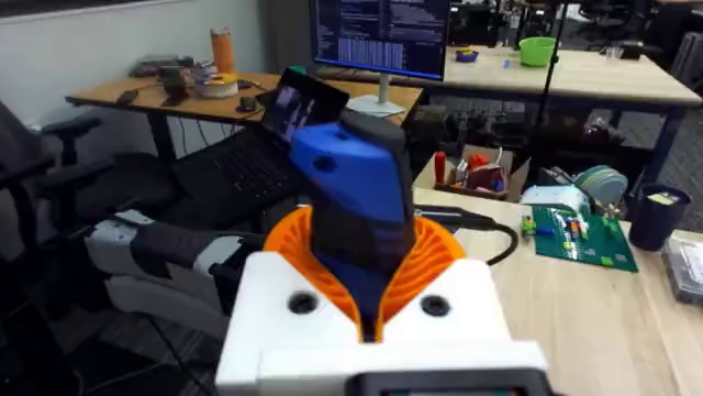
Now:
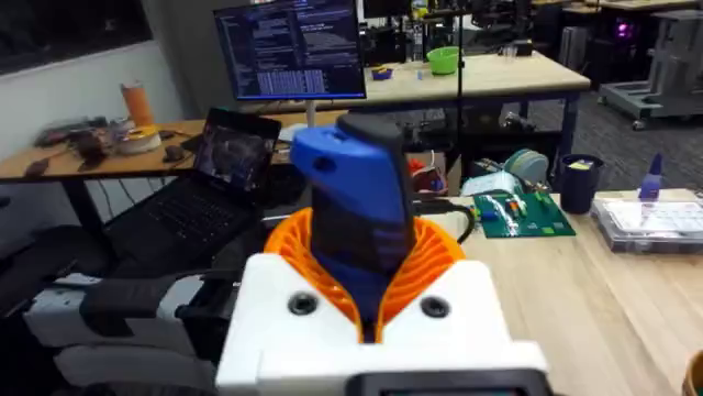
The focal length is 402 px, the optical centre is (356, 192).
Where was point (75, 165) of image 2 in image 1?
[159, 100]
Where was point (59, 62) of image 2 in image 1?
out of view
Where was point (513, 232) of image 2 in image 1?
[567, 254]
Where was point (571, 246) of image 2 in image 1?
[629, 284]
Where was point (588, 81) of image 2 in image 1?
[698, 99]
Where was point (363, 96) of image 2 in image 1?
[439, 77]
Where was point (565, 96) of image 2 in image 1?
[667, 111]
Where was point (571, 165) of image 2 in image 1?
[651, 196]
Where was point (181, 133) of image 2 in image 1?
[258, 86]
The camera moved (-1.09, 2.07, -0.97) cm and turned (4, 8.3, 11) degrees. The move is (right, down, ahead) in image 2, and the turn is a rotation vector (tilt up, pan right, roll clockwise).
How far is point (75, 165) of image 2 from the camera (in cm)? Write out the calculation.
Same point in image 1: (159, 100)
Lens distortion: small
With the camera's turn undone = (159, 100) rotated by (-4, -8.3, -11) degrees = (71, 170)
Parallax in y = 170 - 165 = 5 px, too small to triangulate
Estimated depth ≈ 176.0 cm
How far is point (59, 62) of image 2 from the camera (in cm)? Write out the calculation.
Same point in image 1: out of view, so can't triangulate
Estimated depth ≈ 240.3 cm
